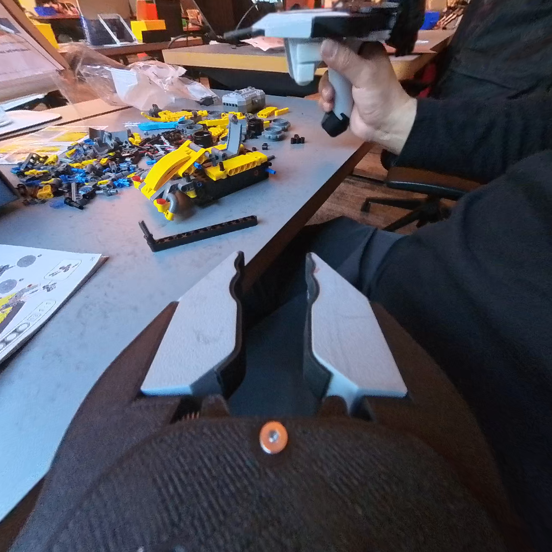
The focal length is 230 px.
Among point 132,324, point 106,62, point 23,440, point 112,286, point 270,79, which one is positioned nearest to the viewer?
point 23,440

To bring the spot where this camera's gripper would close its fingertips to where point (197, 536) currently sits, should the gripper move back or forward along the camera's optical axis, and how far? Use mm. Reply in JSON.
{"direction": "back", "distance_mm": 114}

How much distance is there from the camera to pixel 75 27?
3.781 m

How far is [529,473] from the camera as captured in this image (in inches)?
3.99

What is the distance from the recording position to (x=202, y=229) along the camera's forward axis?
0.729 feet

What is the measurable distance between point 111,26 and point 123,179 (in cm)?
209.7

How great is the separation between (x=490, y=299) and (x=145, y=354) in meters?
0.174

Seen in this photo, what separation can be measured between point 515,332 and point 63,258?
1.073ft

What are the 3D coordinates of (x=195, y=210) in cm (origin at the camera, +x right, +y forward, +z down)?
(-9.0, 25.9, -7.3)

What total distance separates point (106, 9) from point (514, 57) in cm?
216.5

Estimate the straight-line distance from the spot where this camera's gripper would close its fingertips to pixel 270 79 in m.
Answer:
0.731

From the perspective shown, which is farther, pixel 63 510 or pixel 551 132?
pixel 551 132

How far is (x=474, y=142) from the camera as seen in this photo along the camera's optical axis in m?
0.302

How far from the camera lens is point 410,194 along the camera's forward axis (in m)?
1.531

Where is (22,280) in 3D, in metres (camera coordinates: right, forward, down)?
(-0.207, 0.189, 0.004)

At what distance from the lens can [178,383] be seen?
64 mm

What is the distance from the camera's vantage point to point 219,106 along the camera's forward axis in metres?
0.568

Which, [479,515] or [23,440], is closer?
[479,515]

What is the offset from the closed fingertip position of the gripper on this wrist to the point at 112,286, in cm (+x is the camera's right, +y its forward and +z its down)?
(-13.1, 3.4, 2.4)

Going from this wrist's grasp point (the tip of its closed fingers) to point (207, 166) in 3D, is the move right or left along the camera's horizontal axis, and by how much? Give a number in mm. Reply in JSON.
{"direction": "left", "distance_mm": 77}

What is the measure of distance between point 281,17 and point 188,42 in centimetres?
231.3

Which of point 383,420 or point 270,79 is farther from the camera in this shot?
point 270,79

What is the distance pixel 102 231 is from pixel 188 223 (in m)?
0.086

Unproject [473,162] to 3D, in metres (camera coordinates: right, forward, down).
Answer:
(0.269, 0.315, -0.155)

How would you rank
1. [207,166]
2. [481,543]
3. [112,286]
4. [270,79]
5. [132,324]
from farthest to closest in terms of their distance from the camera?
[270,79] → [207,166] → [112,286] → [132,324] → [481,543]

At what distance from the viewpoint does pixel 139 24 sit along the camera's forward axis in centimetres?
172.1

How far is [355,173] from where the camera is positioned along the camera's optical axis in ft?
5.792
